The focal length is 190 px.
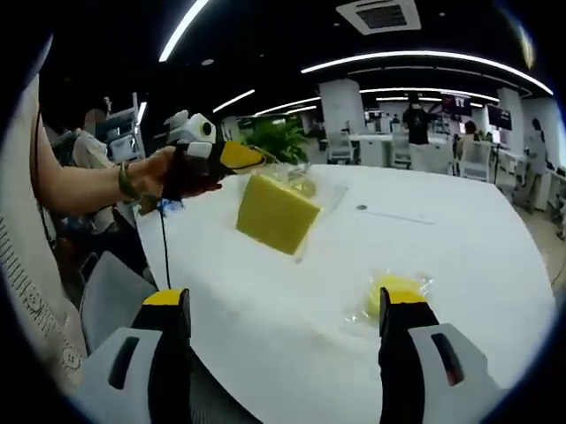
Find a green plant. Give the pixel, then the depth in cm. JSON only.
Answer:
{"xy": [279, 137], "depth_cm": 77.1}

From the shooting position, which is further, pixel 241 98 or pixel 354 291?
pixel 241 98

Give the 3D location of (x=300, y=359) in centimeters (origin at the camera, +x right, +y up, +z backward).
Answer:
(2.2, -21.0, -20.0)

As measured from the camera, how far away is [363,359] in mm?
176

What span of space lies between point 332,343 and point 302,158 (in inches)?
30.99

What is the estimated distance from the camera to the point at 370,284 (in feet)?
0.987

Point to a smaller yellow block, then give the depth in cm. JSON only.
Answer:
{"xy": [398, 297], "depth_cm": 7.8}

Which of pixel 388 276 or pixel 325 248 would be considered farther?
pixel 325 248

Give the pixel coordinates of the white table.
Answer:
(460, 247)

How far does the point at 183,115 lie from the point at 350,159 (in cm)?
330.6

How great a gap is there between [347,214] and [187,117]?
0.505 m

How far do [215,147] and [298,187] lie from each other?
50.5 cm

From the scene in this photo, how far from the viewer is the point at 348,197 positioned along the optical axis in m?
0.686

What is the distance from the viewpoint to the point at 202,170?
0.762 feet

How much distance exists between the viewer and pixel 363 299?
0.910 feet

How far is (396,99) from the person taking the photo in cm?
408.1

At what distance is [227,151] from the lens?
0.688 ft

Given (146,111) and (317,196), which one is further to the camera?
(146,111)

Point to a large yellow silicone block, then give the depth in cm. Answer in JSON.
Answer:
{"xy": [276, 212], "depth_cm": 19.3}

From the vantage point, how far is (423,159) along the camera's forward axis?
211.6 cm

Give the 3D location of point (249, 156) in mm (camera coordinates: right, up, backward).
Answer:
(-41, 62, -212)
